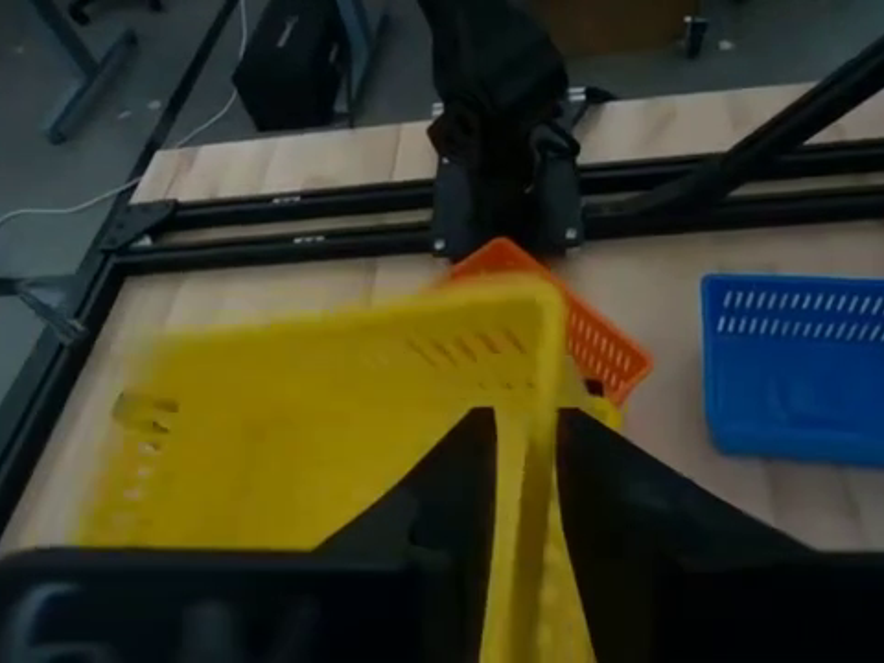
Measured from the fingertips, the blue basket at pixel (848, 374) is 36.9 centimetres away.
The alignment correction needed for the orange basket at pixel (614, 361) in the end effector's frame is 7.5 centimetres to the right and 9.2 centimetres down.
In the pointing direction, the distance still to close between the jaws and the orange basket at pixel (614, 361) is 26.3 centimetres.
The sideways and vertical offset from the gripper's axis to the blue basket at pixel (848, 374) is 23.3 centimetres to the right and 10.3 centimetres down.
